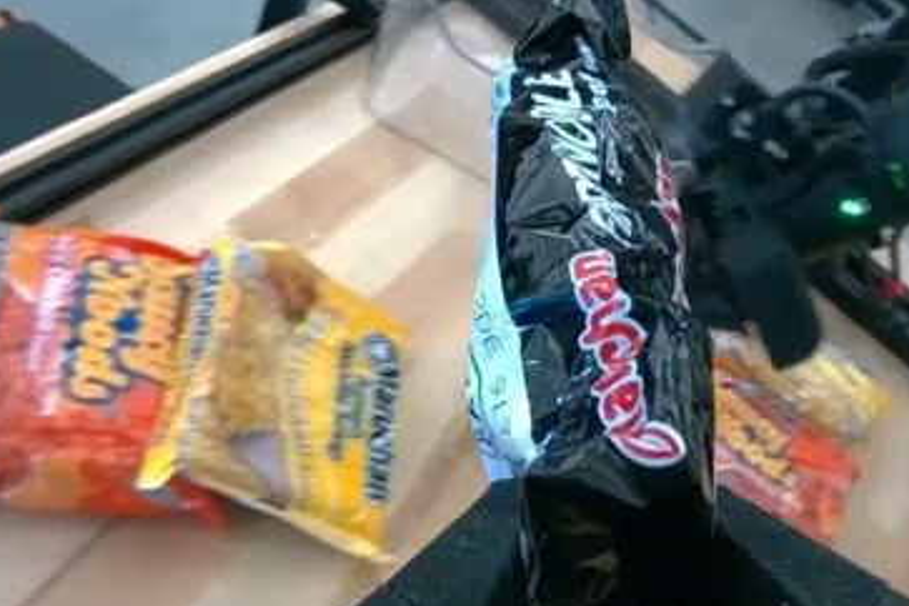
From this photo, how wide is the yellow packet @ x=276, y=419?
103 millimetres
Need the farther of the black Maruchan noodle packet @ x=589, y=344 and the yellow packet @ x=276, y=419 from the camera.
the yellow packet
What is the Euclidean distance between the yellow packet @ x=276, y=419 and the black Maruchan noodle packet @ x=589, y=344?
274 millimetres
